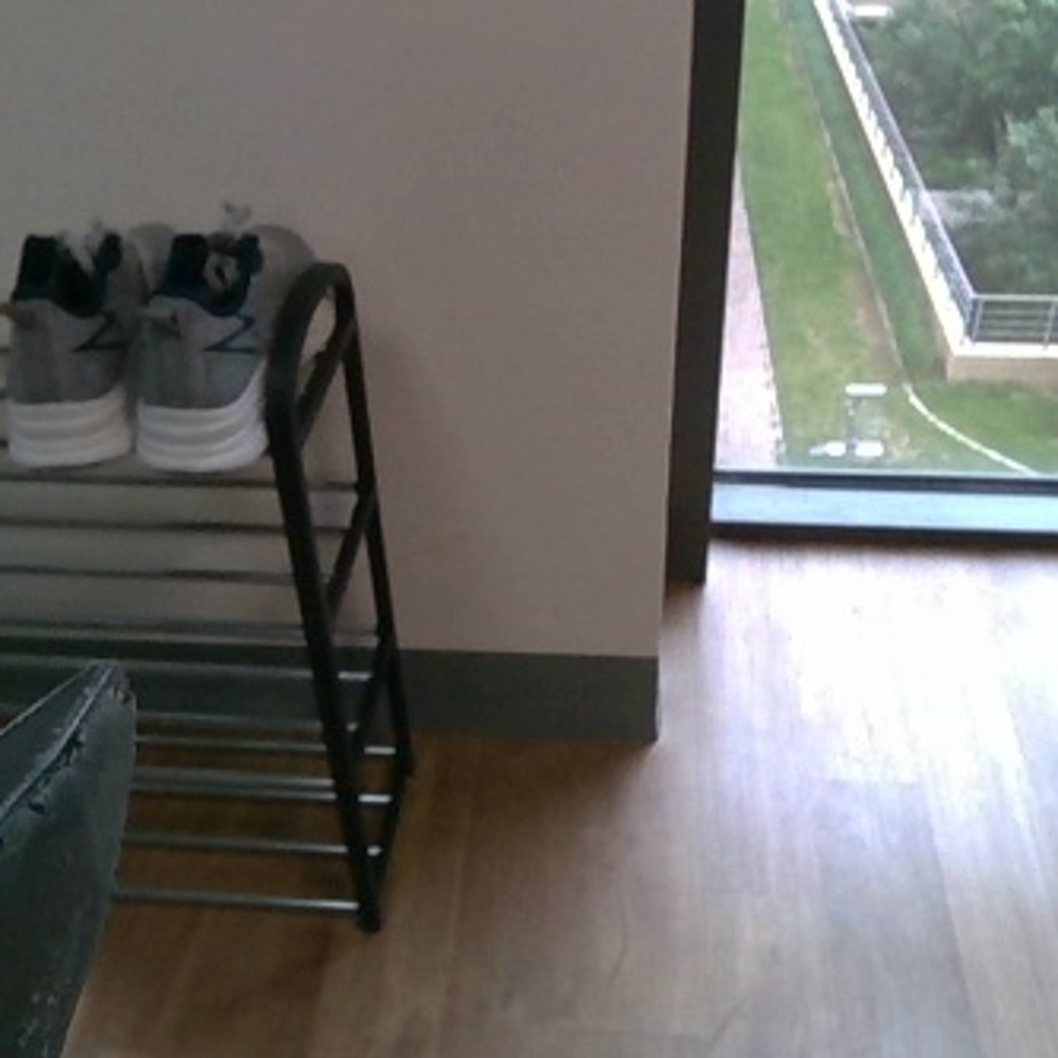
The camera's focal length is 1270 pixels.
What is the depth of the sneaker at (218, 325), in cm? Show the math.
True span ~ 15.0 cm
Edge pixels: (182, 470), (242, 233)
Apparent span = sqrt((242 - 182)**2 + (470 - 233)**2) = 244 px
Distance = focal length * true span / apparent span = 1270 * 15.0 / 244 = 78.1 cm
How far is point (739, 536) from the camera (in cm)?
142.7
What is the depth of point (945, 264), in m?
1.26
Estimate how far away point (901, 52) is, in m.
1.14
